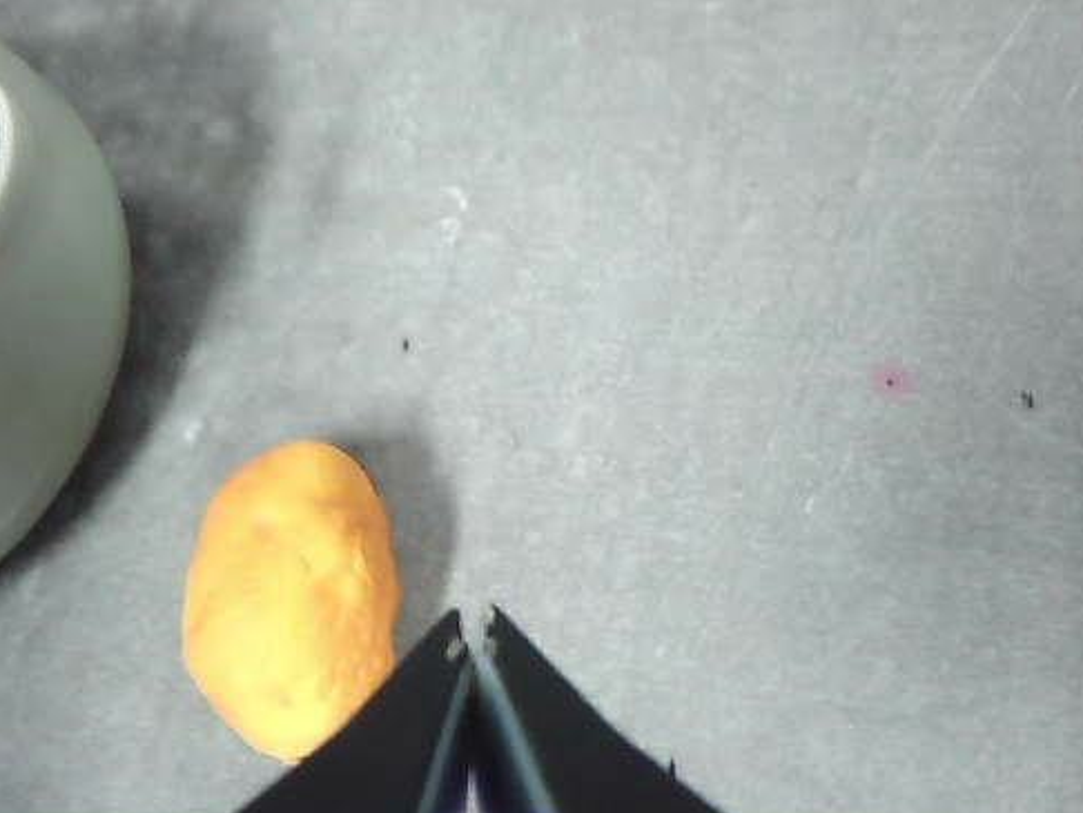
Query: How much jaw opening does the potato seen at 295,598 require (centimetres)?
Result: About 6.4 cm.
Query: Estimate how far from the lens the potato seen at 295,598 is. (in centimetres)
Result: 28.2 cm, roughly.
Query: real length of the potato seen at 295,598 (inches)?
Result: My estimate is 3.7 in.
